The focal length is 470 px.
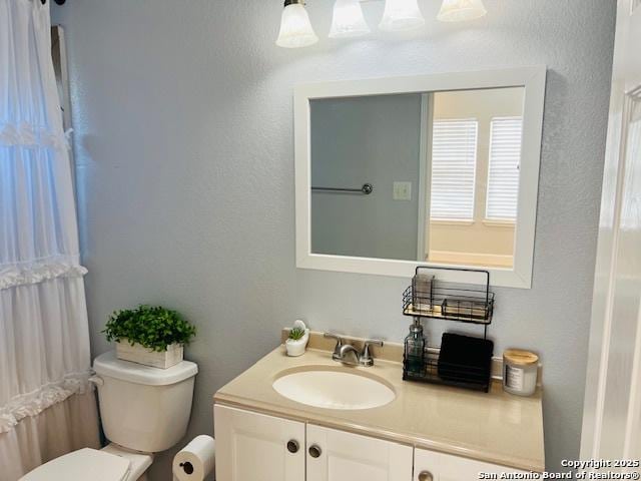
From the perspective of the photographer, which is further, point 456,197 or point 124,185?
point 124,185

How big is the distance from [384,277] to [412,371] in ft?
1.10

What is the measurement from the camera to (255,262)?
6.08 feet

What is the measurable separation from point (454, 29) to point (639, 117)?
100cm

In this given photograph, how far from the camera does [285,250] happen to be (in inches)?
70.8

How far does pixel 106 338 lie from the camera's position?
2.16 meters

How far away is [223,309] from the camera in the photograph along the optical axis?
194 cm

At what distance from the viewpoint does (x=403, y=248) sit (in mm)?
1643

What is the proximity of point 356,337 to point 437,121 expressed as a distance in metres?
0.82

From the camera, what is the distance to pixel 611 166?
737 millimetres

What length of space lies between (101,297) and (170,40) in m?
1.19

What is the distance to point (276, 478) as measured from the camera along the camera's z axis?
4.54ft

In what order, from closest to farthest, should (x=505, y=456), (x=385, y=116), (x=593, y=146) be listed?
(x=505, y=456)
(x=593, y=146)
(x=385, y=116)

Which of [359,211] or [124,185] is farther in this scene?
[124,185]

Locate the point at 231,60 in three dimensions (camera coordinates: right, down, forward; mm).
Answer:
(-339, -687, 1779)

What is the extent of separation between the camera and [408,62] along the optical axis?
5.04 ft

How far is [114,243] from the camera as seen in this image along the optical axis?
6.95 ft

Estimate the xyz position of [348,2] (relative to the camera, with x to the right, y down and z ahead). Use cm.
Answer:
(9, -78, 152)

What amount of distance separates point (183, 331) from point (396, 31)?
1.39 m

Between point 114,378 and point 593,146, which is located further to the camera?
point 114,378

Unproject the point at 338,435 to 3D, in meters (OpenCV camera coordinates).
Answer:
(0.05, 0.54, 1.29)

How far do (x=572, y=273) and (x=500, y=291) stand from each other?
22cm

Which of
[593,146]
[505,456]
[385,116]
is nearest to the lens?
[505,456]
